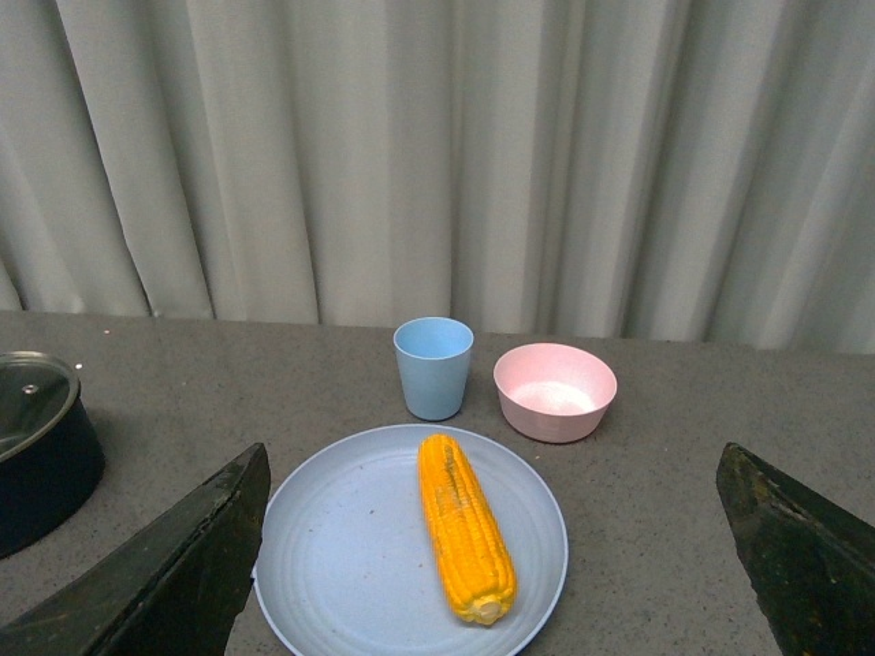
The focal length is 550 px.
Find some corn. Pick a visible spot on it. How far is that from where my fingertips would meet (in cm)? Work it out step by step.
Where the fingertips would meet: pixel (480, 456), depth: about 10.0 cm
Corn: pixel (475, 566), depth: about 34.8 cm
Ahead = object depth - fingertip depth = 34.8 - 10.0 = 24.8 cm
Right of the fingertips: about 1.6 cm
Down from the fingertips: about 12.6 cm
Total distance = sqrt(ahead^2 + right^2 + down^2) = sqrt(24.8^2 + 1.6^2 + 12.6^2) = 27.9 cm
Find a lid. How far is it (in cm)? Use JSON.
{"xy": [37, 383], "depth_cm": 49.5}
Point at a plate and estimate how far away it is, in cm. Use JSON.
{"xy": [347, 584], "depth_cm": 38.8}
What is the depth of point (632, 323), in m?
0.733
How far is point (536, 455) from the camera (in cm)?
51.2
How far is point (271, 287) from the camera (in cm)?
69.2
